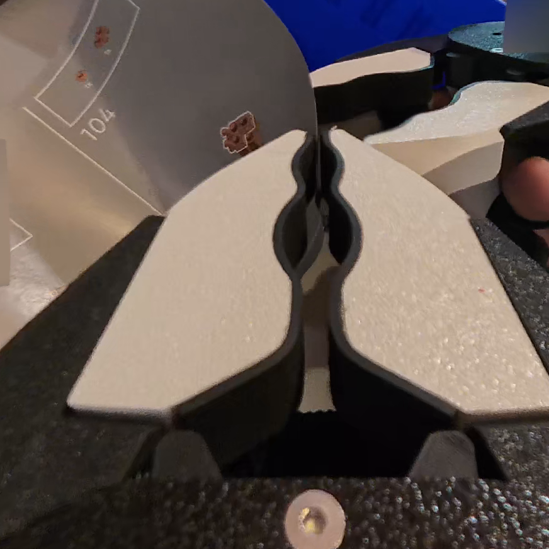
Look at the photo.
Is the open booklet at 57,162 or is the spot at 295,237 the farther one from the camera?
open booklet at 57,162
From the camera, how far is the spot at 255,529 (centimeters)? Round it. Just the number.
5
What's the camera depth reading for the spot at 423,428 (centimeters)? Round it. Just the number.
7
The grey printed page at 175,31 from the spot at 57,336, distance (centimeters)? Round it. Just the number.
12
